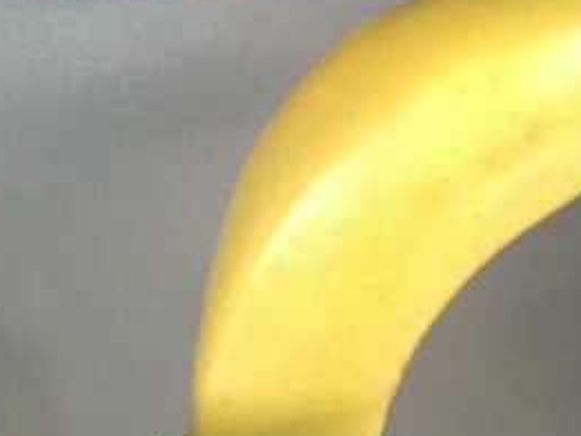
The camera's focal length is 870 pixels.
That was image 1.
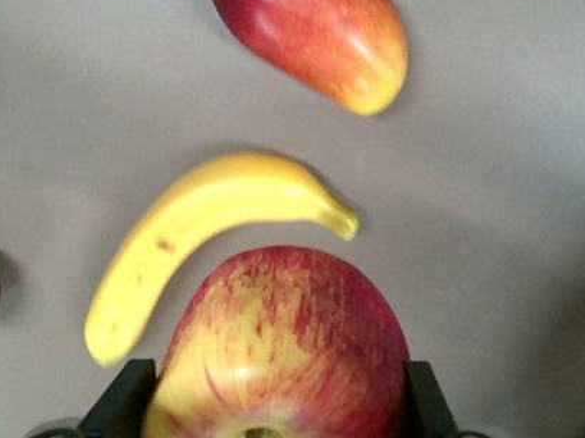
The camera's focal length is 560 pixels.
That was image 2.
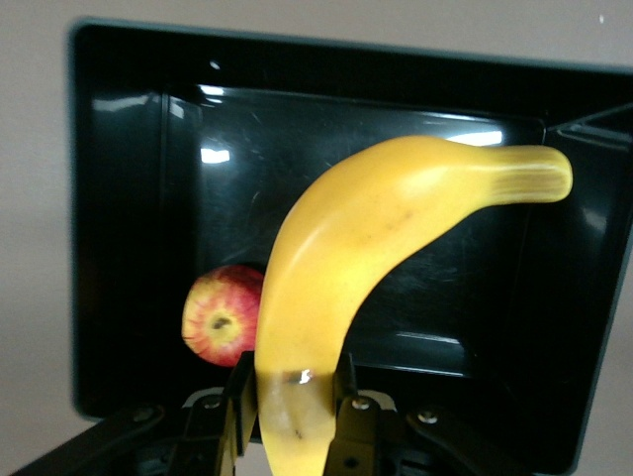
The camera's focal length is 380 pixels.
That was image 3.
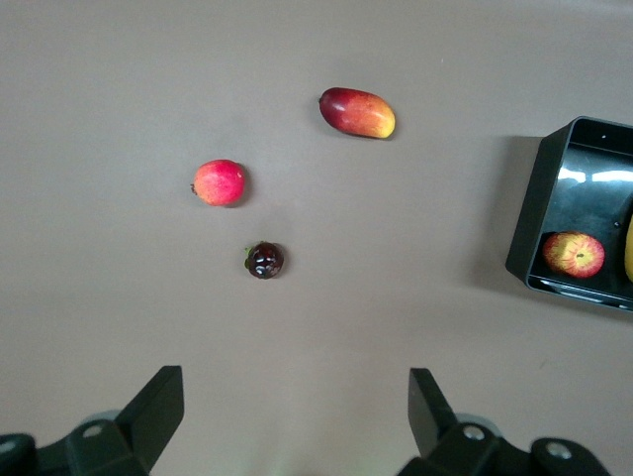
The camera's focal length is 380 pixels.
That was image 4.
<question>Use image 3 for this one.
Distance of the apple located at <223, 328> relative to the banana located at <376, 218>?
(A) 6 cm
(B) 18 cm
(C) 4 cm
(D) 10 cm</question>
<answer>B</answer>
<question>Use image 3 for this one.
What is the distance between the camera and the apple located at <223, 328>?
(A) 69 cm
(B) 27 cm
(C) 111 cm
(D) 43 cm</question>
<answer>B</answer>
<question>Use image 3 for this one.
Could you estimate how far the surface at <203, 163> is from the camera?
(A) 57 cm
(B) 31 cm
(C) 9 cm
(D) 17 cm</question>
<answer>B</answer>
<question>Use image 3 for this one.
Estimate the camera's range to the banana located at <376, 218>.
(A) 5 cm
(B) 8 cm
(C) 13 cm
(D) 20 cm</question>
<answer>C</answer>
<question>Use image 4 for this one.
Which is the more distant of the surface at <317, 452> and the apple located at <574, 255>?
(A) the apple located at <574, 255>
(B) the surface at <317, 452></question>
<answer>B</answer>
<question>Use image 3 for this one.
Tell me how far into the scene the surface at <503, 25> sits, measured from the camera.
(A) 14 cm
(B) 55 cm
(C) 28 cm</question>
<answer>C</answer>
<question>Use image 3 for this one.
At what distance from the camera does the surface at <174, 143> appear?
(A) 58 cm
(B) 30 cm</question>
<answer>B</answer>
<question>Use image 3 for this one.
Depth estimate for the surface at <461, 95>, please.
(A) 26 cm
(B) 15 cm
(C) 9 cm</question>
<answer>A</answer>
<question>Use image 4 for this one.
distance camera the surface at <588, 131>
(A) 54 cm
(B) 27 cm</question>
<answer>A</answer>
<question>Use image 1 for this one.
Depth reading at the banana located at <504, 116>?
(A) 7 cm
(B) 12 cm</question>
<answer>B</answer>
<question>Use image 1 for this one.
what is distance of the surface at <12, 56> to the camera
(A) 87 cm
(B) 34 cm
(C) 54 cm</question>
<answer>B</answer>
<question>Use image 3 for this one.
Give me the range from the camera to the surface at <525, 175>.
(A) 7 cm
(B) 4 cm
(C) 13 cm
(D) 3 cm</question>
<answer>C</answer>
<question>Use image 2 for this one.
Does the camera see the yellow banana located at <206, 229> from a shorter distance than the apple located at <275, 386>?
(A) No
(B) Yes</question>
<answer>A</answer>
